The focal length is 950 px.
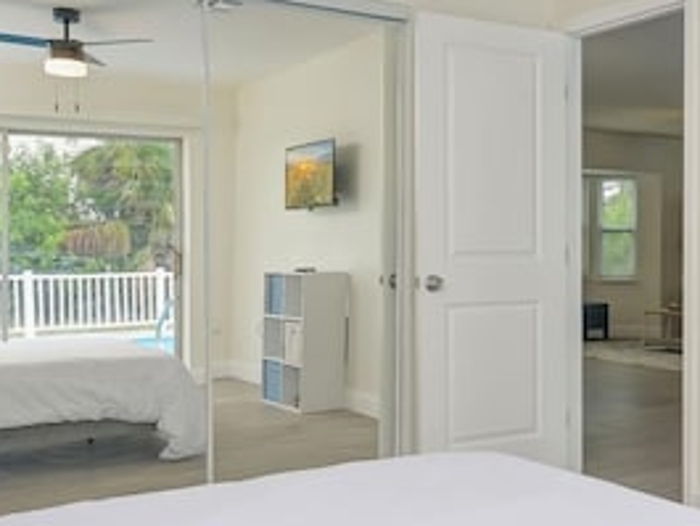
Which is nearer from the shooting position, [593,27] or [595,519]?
[595,519]

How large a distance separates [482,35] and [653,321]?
7765mm

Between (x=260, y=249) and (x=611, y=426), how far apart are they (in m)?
2.83

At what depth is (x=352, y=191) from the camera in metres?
4.42

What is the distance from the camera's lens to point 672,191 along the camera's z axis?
37.1 feet

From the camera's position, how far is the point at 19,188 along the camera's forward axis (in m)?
3.88

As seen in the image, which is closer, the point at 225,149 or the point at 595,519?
the point at 595,519

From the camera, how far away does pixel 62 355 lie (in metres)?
4.00

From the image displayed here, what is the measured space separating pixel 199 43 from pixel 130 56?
0.27m

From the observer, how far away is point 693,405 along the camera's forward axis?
12.7 ft

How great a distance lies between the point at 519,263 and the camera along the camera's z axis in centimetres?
450

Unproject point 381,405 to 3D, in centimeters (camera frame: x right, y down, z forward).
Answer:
(16, 67, 449)

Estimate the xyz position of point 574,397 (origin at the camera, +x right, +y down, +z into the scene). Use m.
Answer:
(1.14, 0.68, 4.70)

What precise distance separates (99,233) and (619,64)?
4.65 metres

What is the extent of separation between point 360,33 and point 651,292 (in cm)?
808

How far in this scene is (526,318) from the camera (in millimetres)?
4522

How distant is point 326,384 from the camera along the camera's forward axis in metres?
4.47

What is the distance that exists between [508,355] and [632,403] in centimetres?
267

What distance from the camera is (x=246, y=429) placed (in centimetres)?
425

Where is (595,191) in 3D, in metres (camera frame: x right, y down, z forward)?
(3.01, -0.88, 11.28)
